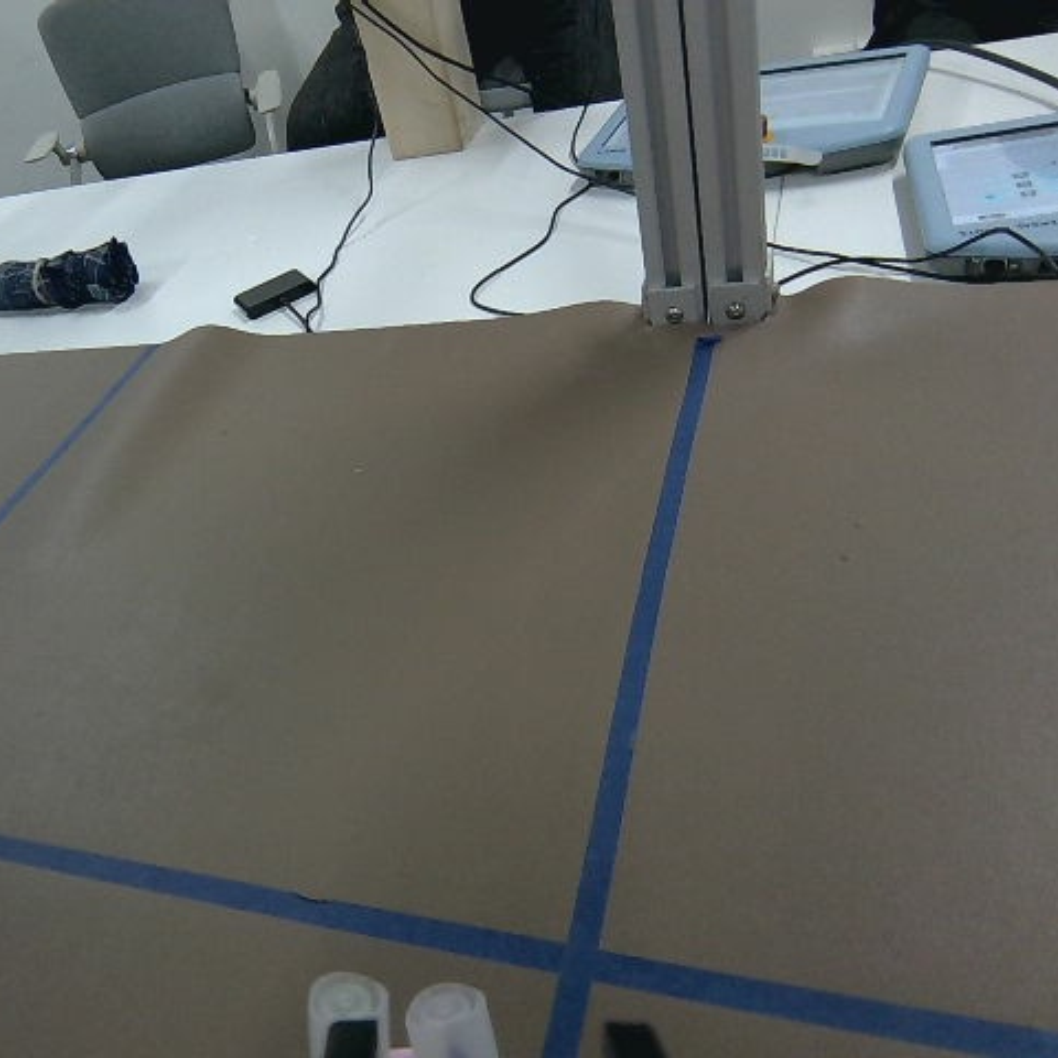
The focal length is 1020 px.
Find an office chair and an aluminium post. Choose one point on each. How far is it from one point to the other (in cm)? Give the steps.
Office chair: pixel (150, 76), depth ≈ 242.9 cm
Aluminium post: pixel (695, 155), depth ≈ 50.9 cm
Offset in the image plane ≈ 116.3 cm
Depth offset = 242.9 - 50.9 = 192.0 cm
Straight-line distance = √(offset in the image plane² + depth offset²) = √(116.3² + 192.0²) = 224.5 cm
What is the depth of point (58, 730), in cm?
45.7
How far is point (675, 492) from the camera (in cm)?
47.0
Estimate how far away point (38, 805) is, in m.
0.424
